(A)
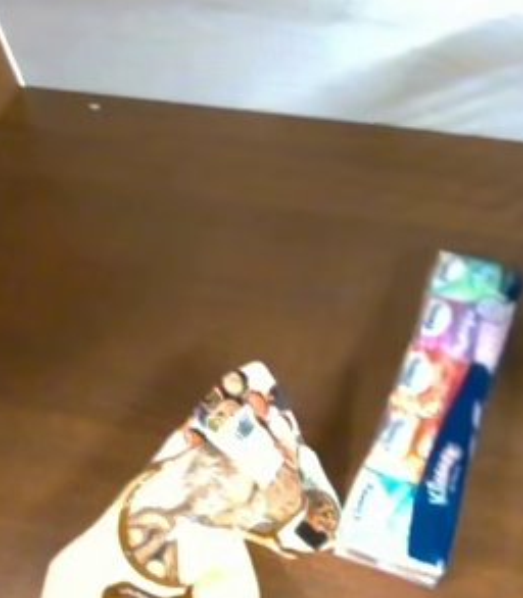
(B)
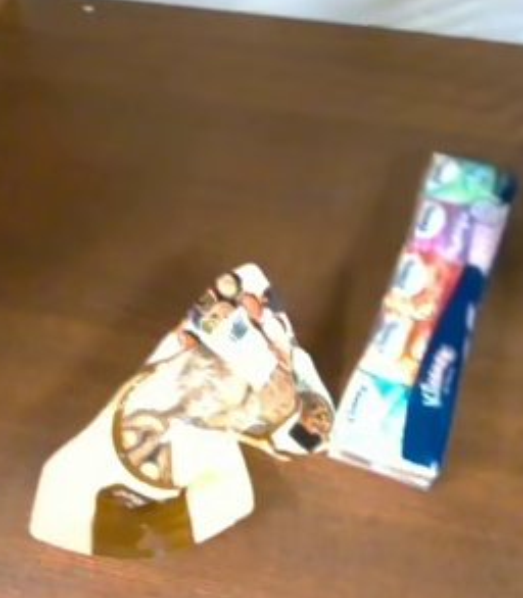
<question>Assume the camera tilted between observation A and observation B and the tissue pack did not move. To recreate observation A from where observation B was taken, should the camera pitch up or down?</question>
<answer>Up</answer>
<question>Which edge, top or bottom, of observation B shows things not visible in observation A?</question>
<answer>Bottom</answer>
